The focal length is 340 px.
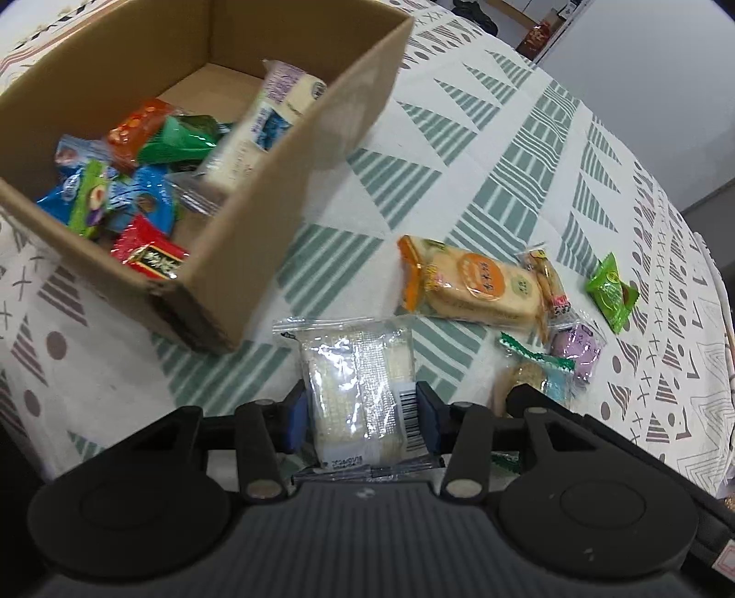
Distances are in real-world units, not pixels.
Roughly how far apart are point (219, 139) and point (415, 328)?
15.2 centimetres

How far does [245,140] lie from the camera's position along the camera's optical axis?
0.487 feet

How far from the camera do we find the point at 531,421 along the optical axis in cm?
8.4

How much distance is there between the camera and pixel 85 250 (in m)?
0.06

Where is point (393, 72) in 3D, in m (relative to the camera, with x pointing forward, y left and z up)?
(0.165, -0.017, 0.136)

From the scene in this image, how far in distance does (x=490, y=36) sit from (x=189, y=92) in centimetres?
45.7

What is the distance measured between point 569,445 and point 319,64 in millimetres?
246

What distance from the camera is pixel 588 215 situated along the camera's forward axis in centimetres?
27.9

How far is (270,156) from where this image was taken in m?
0.08

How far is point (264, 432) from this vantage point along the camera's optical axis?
0.264ft

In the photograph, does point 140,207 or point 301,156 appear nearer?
point 301,156

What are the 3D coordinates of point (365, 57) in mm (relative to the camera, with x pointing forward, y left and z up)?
(112, -1, 100)

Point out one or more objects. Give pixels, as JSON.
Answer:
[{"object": "cardboard box", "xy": [294, 184]}]

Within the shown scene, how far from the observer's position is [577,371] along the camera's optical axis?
0.20 metres

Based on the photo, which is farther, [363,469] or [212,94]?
[212,94]

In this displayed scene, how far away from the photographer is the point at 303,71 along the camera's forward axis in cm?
18.1

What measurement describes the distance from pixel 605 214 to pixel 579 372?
8.08 inches

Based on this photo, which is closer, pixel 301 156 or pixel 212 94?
pixel 301 156
